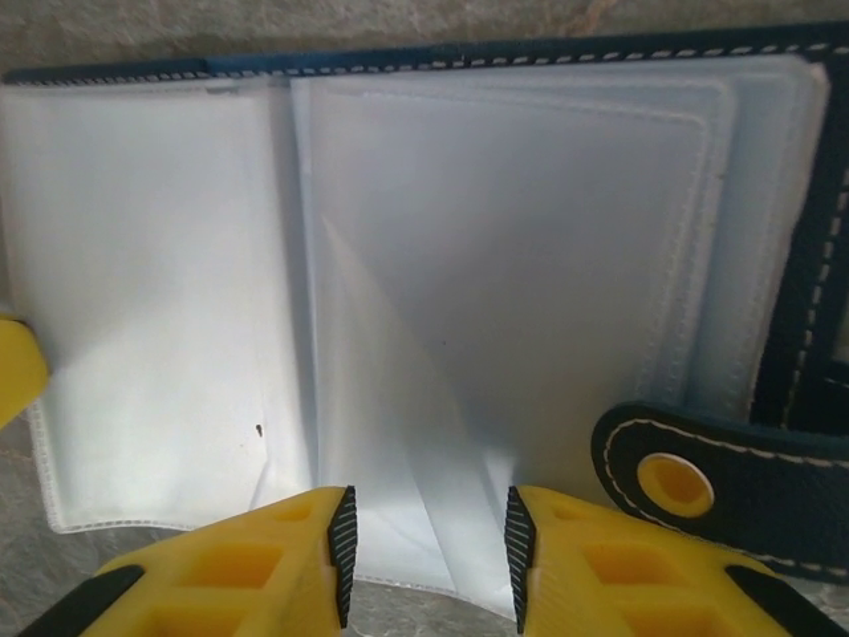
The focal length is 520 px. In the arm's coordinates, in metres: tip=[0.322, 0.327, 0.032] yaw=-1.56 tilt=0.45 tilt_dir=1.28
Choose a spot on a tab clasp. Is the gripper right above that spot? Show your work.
Tab clasp: at (677, 481)
Spot straight below the gripper: (456, 473)
Gap right in the image ≈ 0.038 m
Gap up in the image ≈ 0.019 m
Image right, in the arm's axes = (cos(yaw), sin(yaw)) = (cos(-1.56), sin(-1.56)) = (0.011, -1.000)
Image up, in the arm's axes = (-sin(yaw), cos(yaw)) = (1.000, 0.011)
Move = gap right · image right + gap up · image up = 0.038 · (0.011, -1.000) + 0.019 · (1.000, 0.011) = (0.019, -0.038) m
Goal = tip + move = (0.322, 0.327) + (0.019, -0.038) = (0.341, 0.289) m
Distance to move = √(0.019² + (-0.038)²) = 0.042 m
Lined up (within 0.02 m)? 0.042 ≥ 0.02, so no
